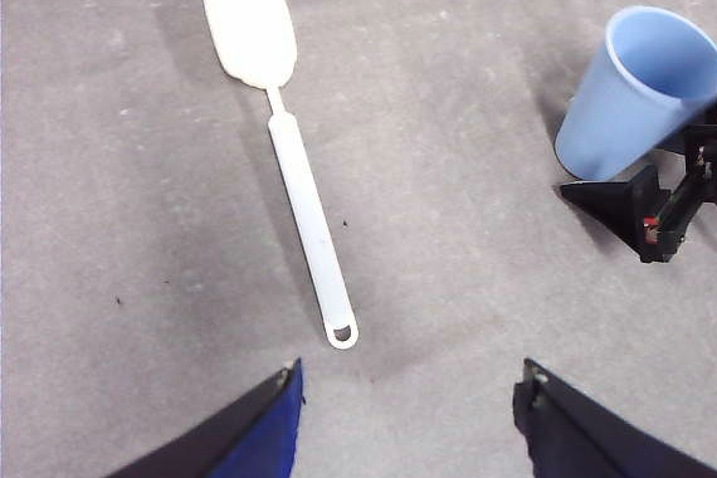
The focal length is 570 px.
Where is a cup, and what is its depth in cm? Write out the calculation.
Pixel: (629, 101)
Edge pixels: (584, 76), (685, 124)
Span in pixels = √((685 − 584)² + (124 − 76)²) = 112 px
Physical span ≈ 7.4 cm
Distance = focal length × physical span ÷ span in pixels = 570 × 7.4 ÷ 112 = 37.7 cm
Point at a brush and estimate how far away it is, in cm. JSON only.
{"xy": [300, 189], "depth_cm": 37.8}
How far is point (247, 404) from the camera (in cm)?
10.7
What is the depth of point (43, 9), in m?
0.410
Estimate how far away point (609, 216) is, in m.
0.414
